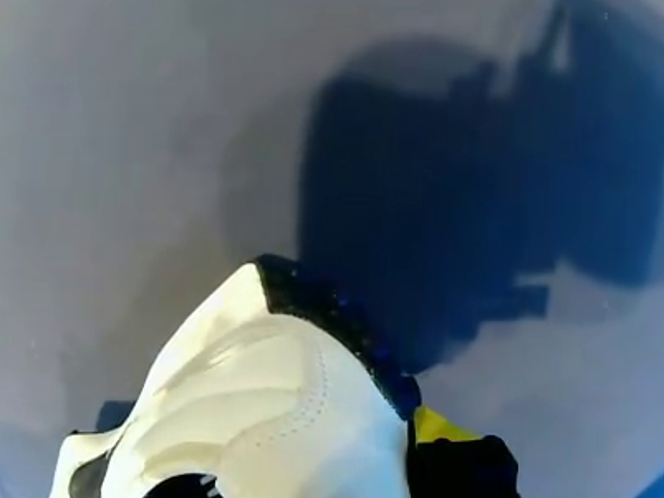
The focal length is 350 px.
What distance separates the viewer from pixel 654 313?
0.14 m

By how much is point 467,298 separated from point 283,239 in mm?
85

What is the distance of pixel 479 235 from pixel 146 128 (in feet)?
0.55

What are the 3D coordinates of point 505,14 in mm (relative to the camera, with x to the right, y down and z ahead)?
(77, -118, 126)

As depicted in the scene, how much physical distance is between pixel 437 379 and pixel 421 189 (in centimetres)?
8.9

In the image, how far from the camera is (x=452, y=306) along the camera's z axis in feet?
0.48

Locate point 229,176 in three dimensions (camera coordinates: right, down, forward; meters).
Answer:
(-0.046, -0.032, 0.149)

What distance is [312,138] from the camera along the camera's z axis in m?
0.14

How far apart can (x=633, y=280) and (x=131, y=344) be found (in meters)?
0.28

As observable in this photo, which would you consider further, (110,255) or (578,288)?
(110,255)

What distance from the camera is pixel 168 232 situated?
0.509ft

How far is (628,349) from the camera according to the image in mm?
139

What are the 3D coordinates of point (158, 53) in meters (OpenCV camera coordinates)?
(-0.094, -0.101, 0.144)

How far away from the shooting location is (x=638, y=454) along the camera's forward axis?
0.15 meters

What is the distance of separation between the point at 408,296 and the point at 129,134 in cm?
16.0

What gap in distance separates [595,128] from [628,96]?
3.6 centimetres

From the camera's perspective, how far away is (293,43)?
138 millimetres

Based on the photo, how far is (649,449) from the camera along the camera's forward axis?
0.14 m

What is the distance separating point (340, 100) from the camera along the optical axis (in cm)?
14.0

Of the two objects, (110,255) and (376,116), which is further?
(110,255)
